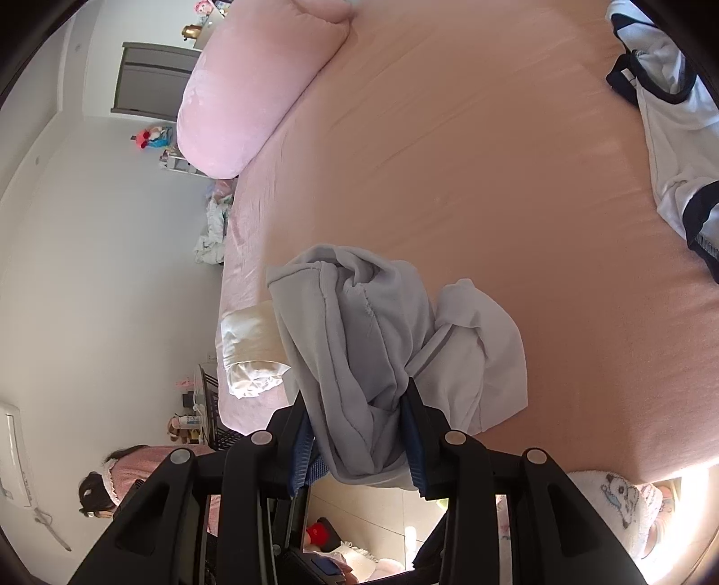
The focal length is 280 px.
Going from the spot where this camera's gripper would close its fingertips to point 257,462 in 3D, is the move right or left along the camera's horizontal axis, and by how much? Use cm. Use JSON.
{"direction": "left", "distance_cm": 2.7}

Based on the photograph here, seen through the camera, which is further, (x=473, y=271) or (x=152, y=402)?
(x=152, y=402)

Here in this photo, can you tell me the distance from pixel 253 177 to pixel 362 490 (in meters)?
1.188

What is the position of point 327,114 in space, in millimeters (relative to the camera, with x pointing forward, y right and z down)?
(475, -69, -421)

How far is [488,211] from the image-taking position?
19.7 centimetres

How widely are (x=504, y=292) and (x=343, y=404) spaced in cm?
15.4

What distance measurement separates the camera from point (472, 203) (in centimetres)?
20.9

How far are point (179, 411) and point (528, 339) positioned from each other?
2.051 meters

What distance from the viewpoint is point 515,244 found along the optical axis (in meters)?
0.178

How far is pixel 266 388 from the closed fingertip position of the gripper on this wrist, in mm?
384

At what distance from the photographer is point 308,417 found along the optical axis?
0.280 ft

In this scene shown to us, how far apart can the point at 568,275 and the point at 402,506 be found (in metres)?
0.857

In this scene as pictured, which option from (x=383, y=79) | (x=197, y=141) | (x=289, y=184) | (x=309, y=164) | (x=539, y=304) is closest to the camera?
(x=539, y=304)

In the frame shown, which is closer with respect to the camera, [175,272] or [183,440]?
[183,440]

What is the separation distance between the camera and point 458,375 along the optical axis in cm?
11.3

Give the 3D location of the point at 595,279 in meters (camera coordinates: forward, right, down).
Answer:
(0.128, 0.150, -0.021)

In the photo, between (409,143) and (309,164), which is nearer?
(409,143)

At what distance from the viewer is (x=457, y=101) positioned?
0.733ft

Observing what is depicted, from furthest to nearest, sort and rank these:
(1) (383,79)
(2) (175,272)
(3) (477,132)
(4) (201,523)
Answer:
(2) (175,272), (1) (383,79), (3) (477,132), (4) (201,523)

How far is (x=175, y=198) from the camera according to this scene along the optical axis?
1851 mm

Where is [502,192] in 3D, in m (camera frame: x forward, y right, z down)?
(0.187, 0.115, -0.097)

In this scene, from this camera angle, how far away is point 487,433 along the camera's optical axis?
0.572 feet

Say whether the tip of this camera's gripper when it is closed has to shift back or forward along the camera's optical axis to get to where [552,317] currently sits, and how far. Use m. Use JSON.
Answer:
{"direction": "forward", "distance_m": 0.023}

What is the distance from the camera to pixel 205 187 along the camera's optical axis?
204.5cm

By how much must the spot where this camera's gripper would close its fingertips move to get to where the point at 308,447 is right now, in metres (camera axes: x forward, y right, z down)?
(-0.048, -0.018, 0.007)

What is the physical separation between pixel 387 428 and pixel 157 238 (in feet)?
7.781

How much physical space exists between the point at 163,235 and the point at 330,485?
6.918ft
